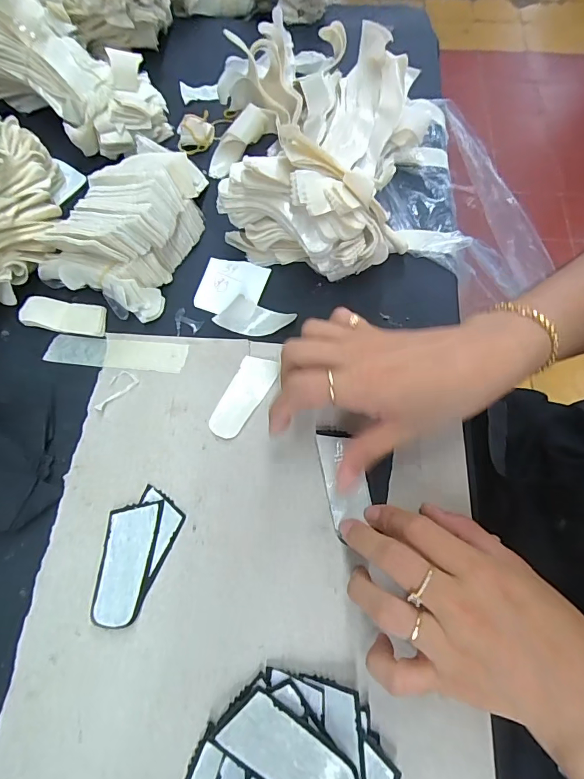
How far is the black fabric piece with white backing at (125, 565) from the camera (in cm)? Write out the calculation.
Edge pixels: (137, 505), (112, 629)
True size ~ 7.9 cm
Apparent size = sqrt((137 - 112)**2 + (629 - 505)**2) = 126 px
Focal length ~ 420 px
Distance = focal length * true size / apparent size = 420 * 7.9 / 126 = 26.3 cm
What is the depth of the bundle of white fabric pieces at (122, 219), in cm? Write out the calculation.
Edge pixels: (145, 137), (69, 290)
True size ~ 13.8 cm
Apparent size = sqrt((145 - 69)**2 + (290 - 137)**2) = 171 px
Distance = focal length * true size / apparent size = 420 * 13.8 / 171 = 33.9 cm
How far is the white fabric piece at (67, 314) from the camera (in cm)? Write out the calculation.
Edge pixels: (19, 310), (106, 324)
True size ~ 7.0 cm
Apparent size = sqrt((106 - 19)**2 + (324 - 310)**2) = 88 px
Distance = focal length * true size / apparent size = 420 * 7.0 / 88 = 33.4 cm
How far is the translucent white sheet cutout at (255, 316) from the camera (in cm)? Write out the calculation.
Edge pixels: (212, 321), (297, 315)
True size ~ 6.6 cm
Apparent size = sqrt((297 - 212)**2 + (321 - 315)**2) = 85 px
Distance = focal length * true size / apparent size = 420 * 6.6 / 85 = 32.6 cm
